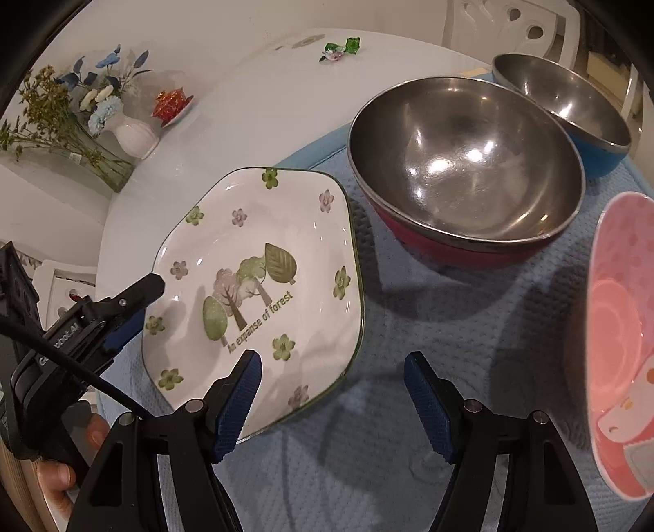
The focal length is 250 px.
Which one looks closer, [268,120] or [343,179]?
[343,179]

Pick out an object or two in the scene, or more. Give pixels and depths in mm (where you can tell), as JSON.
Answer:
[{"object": "square floral plate", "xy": [262, 282], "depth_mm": 168}, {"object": "waffle-textured blue mat", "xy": [408, 408]}]

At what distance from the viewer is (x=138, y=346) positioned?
207 millimetres

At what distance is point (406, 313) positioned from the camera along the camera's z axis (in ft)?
0.441

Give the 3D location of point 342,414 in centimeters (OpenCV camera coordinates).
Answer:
(0.7, 7.1, 12.9)

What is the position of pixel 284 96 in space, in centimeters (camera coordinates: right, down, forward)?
(-6.3, -26.7, 27.3)

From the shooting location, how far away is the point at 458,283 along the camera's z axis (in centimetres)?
12.9

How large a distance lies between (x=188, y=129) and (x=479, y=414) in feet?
1.896

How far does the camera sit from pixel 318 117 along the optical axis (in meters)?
0.225

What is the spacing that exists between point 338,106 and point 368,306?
22.3 centimetres

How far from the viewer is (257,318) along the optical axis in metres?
0.162

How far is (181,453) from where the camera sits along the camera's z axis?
4.9cm

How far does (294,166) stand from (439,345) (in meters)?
0.182

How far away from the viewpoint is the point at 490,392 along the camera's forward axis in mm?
105

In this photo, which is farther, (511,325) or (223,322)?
(223,322)

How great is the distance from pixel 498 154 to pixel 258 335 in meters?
0.204

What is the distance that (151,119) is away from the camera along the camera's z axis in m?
0.422

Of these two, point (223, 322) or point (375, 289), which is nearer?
point (375, 289)
